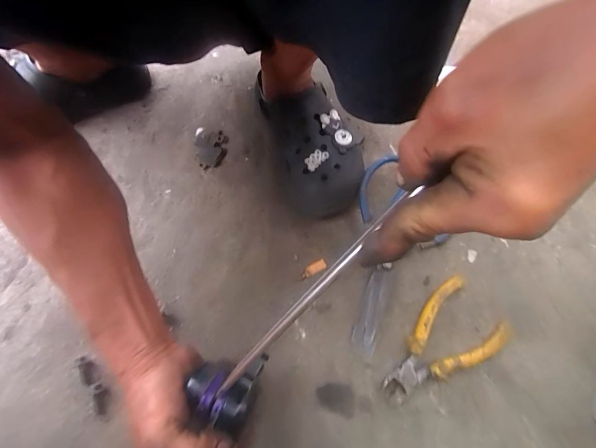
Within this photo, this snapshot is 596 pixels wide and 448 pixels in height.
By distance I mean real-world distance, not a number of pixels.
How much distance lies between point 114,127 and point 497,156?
50.8cm

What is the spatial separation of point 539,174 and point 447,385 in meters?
0.30

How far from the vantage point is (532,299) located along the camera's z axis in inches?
14.53

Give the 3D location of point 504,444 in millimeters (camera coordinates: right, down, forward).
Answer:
(192, 205, 309)

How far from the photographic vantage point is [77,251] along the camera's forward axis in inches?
10.17

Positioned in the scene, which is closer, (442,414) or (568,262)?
(442,414)

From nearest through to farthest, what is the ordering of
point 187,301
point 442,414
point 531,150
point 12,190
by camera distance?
1. point 531,150
2. point 12,190
3. point 442,414
4. point 187,301

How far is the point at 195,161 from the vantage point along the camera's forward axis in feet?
1.49

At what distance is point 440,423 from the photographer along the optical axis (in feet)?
1.04

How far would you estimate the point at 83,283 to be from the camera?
0.26 metres

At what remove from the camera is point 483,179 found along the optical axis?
0.12 m

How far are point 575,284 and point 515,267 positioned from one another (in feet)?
0.22

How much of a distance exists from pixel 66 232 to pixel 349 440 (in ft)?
1.01

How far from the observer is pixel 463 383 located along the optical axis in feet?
1.09

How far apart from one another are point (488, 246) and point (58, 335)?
501mm

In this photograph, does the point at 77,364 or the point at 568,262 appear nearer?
the point at 77,364

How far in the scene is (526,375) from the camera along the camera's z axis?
33.5 centimetres

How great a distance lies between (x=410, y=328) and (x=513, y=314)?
11.5 cm

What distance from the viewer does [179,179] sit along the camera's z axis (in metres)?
0.45

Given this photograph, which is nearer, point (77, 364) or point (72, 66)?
point (77, 364)

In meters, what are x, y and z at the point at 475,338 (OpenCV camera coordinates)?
(0.188, 0.122, 0.352)

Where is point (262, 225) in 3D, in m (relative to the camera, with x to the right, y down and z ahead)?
(-0.044, 0.002, 0.415)

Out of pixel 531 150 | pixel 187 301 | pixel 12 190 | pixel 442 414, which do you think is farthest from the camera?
pixel 187 301
